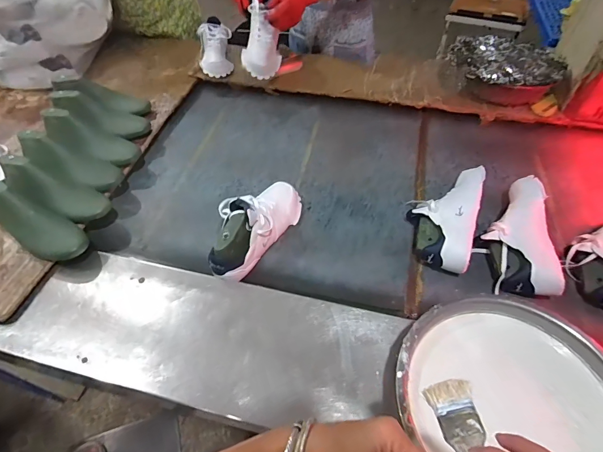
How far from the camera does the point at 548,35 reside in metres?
1.355

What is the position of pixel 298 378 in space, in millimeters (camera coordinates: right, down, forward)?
(-5, 262, 605)

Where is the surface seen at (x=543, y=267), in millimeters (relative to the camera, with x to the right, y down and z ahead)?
(470, 80, 682)

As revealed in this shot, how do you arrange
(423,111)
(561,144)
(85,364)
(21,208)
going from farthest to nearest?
1. (423,111)
2. (561,144)
3. (21,208)
4. (85,364)

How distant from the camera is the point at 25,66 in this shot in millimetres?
1108

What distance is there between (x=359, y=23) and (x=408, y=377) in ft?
3.767

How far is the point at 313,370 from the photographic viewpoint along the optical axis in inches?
24.10

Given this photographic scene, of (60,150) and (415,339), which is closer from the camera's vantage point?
(415,339)

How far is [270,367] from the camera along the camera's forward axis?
0.609 m

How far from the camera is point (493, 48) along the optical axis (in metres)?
1.114

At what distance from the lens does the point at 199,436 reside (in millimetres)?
1141

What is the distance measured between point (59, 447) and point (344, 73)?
5.156 feet

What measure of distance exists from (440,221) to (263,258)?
0.393 meters

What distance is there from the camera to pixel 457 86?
109.7cm

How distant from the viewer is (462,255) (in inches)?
28.33

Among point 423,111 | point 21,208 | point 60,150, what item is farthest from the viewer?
point 423,111

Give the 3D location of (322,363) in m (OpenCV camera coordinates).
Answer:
(0.036, 0.243, 0.618)

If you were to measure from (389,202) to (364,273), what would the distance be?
0.719ft

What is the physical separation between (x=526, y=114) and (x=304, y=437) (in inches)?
43.25

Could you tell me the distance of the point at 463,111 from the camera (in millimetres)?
1071

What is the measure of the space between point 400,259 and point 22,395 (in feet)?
4.424

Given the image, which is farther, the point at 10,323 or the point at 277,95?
the point at 277,95

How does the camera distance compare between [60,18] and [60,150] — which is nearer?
[60,150]
